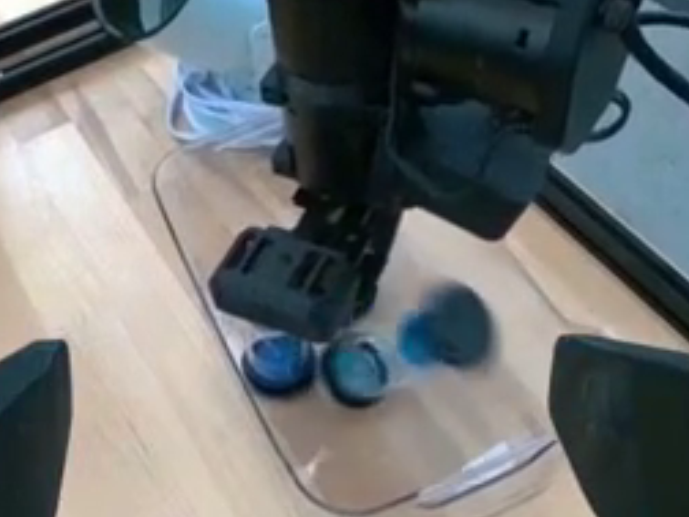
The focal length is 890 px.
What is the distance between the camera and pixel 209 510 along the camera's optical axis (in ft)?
1.648

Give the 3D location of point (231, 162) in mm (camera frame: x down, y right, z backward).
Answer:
(-73, -87, -669)

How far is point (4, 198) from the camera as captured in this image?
25.61 inches

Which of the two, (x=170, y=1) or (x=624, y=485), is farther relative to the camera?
(x=170, y=1)

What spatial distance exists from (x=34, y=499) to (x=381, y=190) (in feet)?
1.002

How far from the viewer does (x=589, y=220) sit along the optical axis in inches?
24.17

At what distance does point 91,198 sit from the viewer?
0.649 m

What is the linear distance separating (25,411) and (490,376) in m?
0.487

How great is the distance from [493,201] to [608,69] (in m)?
0.072

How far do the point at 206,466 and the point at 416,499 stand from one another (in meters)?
0.122

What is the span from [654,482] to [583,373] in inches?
0.63

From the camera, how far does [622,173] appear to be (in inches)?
71.00

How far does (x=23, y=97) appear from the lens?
2.363 feet

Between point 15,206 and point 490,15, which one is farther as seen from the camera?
point 15,206

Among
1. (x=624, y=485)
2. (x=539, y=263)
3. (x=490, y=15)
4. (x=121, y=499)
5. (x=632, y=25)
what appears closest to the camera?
(x=624, y=485)

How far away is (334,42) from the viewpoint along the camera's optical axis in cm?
33.3

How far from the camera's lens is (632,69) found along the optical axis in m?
1.991

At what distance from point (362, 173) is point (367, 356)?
200 millimetres

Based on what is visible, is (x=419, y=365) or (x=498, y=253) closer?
(x=419, y=365)

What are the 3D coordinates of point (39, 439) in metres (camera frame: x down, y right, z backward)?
(0.019, -0.032, -0.091)

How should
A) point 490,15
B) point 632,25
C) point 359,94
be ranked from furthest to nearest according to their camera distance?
point 359,94 > point 632,25 > point 490,15

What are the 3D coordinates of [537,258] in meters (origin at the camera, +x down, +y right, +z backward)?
(-0.001, 0.126, -0.609)

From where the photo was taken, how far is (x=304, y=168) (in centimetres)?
38.3
